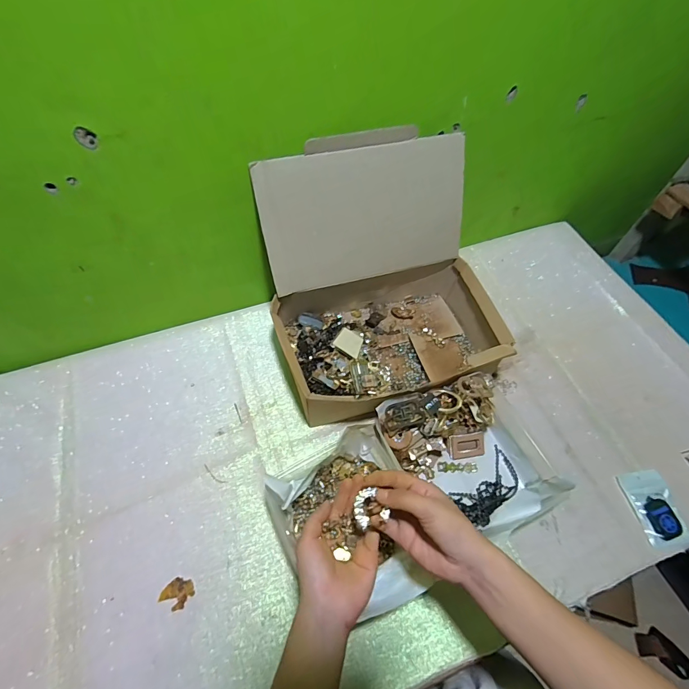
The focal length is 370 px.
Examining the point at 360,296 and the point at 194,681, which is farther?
the point at 360,296

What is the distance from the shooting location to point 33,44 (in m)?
0.339

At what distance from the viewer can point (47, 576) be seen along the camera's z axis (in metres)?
0.473

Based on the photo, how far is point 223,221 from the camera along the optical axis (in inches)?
20.96

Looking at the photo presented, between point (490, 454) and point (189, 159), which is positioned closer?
point (189, 159)

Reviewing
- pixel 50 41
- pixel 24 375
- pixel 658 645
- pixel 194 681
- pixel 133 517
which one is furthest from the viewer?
pixel 658 645

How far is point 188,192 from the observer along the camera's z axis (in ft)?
1.592

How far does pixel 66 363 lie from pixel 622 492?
87.8cm

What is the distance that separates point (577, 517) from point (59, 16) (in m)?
0.811

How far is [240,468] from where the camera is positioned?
552 millimetres

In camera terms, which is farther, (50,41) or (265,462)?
(265,462)

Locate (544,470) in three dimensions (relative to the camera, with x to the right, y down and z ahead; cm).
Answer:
(29.6, 18.6, 55.3)

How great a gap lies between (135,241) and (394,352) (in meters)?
0.432

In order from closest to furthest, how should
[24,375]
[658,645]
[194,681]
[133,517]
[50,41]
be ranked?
[50,41] < [194,681] < [133,517] < [24,375] < [658,645]

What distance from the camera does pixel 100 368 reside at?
615 mm

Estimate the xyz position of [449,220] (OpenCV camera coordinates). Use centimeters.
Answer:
(16.8, -19.9, 59.7)

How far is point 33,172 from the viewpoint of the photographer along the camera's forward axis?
407 mm

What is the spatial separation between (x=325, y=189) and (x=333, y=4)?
0.657 feet

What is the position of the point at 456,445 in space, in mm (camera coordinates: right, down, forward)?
(170, 153, 566)

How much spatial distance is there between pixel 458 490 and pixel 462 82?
0.567 meters

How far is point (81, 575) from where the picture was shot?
0.476 m

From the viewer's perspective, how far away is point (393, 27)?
0.433 meters

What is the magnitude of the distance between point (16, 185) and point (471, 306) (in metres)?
0.626
